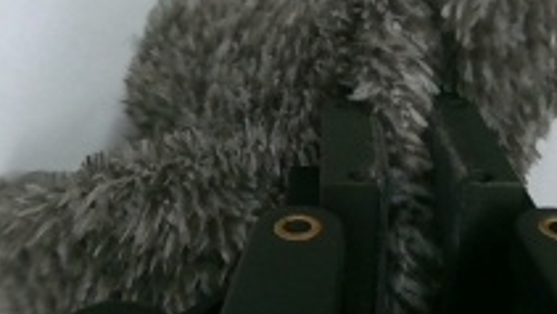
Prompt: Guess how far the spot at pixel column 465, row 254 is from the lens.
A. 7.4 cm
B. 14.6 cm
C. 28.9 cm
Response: A. 7.4 cm

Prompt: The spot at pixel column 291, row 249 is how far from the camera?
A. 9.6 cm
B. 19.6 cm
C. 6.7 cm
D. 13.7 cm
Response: C. 6.7 cm

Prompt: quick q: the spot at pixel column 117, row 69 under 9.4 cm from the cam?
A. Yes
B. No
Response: B. No

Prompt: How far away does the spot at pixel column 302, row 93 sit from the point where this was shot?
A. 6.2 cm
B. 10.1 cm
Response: B. 10.1 cm

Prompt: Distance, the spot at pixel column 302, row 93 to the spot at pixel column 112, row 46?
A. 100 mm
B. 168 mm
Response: A. 100 mm

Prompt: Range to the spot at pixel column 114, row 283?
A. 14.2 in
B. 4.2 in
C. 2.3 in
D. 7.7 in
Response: B. 4.2 in

